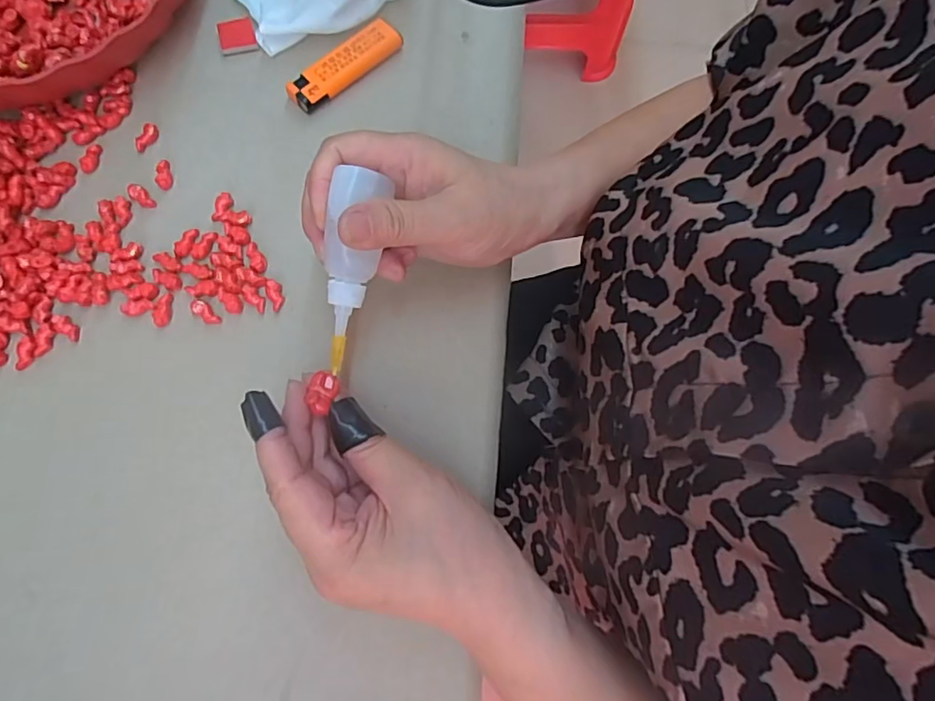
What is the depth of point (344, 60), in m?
0.358
